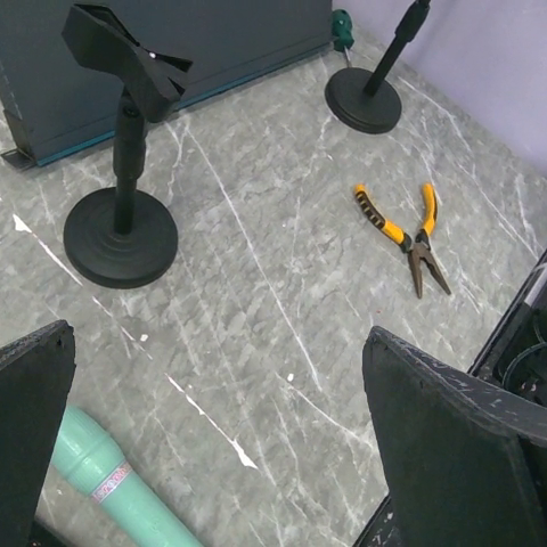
TCP lateral offset to the stand at x=120, y=225 (inches) ... 4.2 to the left
TCP to the stand at x=120, y=225 along tool axis (inches) ... 9.6
